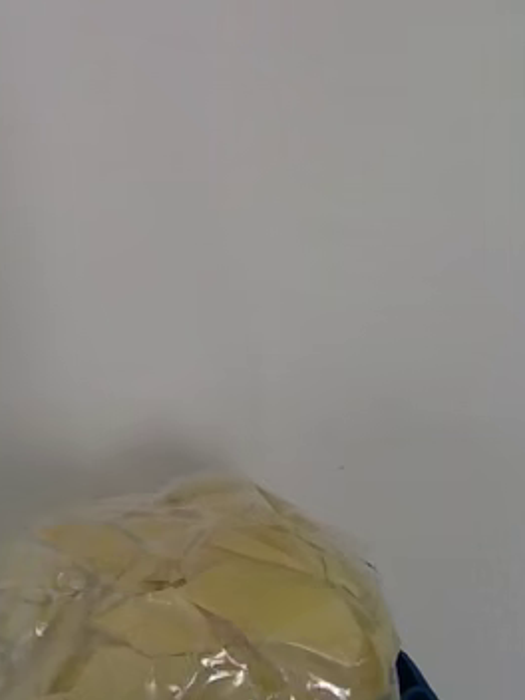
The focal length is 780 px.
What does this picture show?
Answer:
It shows a yellowish item in shiny, crinkled clear plastic at the bottom of the view, in front of a plain grey surface, with a bit of something dark blue at the lower right.
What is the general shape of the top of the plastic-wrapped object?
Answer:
Its top is rounded, like a dome.
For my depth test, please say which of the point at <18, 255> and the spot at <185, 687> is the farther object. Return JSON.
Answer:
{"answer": "point at <18, 255>"}
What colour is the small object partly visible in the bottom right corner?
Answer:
It is dark blue.
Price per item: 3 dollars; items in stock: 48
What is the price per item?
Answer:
3 dollars
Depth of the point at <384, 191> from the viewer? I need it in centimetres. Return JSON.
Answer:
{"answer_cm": 17.3}
